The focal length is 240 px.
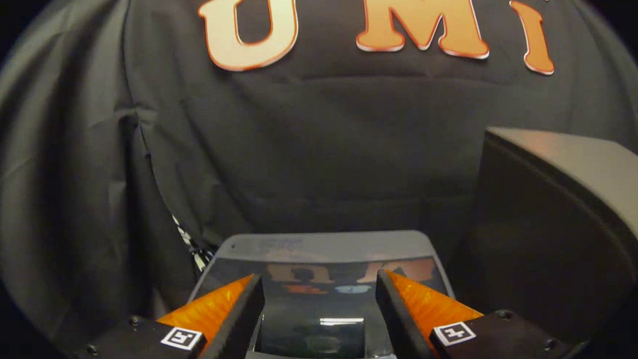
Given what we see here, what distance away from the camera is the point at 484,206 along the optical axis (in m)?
0.299

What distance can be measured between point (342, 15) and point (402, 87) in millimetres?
291

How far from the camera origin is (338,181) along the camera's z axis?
29.30 inches

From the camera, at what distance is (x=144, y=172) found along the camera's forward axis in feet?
2.269

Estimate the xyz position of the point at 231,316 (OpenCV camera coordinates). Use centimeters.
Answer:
(-4.4, 7.7, 9.5)

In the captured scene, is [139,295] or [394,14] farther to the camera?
[139,295]

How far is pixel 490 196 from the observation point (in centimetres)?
28.2

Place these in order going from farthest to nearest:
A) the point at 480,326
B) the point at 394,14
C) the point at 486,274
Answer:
the point at 394,14
the point at 486,274
the point at 480,326

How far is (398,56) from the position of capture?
1.783 ft

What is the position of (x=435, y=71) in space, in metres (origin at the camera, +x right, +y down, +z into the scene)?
(0.319, -0.343, 0.542)

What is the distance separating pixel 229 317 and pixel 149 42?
100.7 cm

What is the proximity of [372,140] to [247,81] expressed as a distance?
0.425 m

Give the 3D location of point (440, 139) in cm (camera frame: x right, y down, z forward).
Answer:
(35.4, -13.5, 62.8)

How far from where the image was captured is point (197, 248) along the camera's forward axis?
929 mm

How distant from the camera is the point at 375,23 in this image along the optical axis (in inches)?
19.85

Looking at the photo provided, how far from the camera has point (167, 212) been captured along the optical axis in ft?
2.640

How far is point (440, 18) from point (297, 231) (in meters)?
0.945

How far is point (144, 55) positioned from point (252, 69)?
46.7cm

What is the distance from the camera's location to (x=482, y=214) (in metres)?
0.304

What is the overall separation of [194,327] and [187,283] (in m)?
1.062

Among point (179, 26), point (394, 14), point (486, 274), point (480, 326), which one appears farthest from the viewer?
point (179, 26)

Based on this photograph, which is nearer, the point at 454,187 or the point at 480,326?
the point at 480,326
